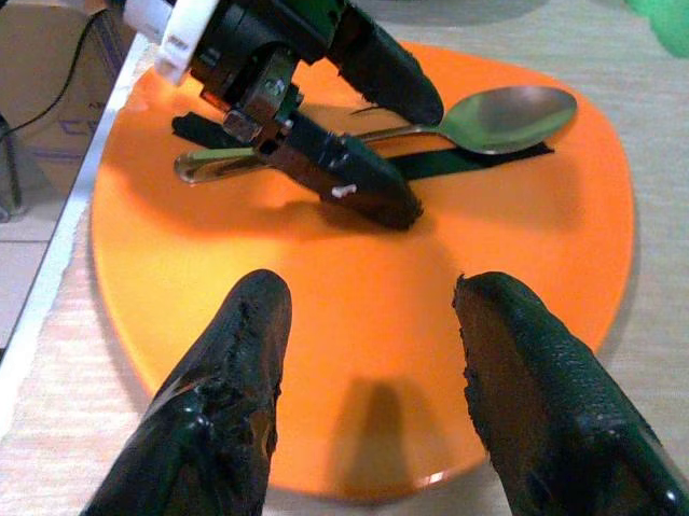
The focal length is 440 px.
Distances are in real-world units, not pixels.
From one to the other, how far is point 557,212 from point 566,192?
0.01 meters

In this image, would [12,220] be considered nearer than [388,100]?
No

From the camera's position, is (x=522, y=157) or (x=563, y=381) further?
(x=522, y=157)

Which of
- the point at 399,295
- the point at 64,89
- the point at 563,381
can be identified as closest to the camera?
the point at 563,381

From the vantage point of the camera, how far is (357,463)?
0.396 ft

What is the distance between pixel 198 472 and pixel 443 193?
0.512ft

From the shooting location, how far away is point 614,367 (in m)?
0.14

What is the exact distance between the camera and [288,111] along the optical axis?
0.473 ft

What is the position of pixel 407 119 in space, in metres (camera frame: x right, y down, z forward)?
(0.030, -0.067, 0.209)

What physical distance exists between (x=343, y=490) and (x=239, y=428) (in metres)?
0.07

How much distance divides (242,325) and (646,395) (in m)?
0.14

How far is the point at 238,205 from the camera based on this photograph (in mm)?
179

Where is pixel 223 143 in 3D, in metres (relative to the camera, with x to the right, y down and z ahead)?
(-0.054, -0.051, 0.194)

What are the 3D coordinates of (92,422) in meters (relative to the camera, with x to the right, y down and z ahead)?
(-0.079, 0.051, 0.135)

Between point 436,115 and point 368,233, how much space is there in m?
0.07

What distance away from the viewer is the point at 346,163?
15.4 cm

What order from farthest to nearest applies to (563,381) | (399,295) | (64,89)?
(64,89) > (399,295) > (563,381)

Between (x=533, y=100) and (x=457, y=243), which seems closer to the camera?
(x=457, y=243)

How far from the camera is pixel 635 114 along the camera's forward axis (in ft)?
0.72

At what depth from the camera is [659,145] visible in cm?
20.5

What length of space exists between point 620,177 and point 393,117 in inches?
4.11

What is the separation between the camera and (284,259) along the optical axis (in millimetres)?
165

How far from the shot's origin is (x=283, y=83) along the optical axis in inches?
5.39
